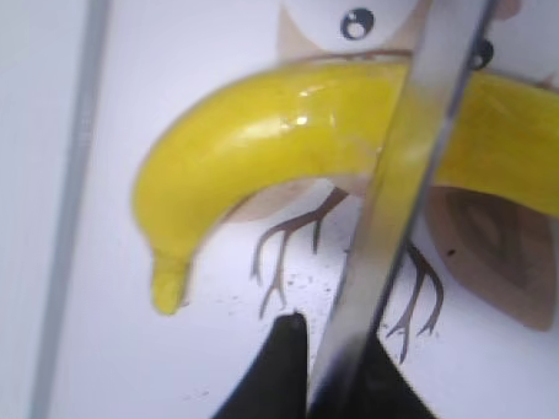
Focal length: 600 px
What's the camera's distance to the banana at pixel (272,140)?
18.6 centimeters.
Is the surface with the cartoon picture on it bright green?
No, the surface with the cartoon picture is white or pale grey, not bright green.
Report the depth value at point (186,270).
23.0 centimeters.
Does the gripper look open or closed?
It looks closed
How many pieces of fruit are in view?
One
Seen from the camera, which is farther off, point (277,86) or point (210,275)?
Point (210,275).
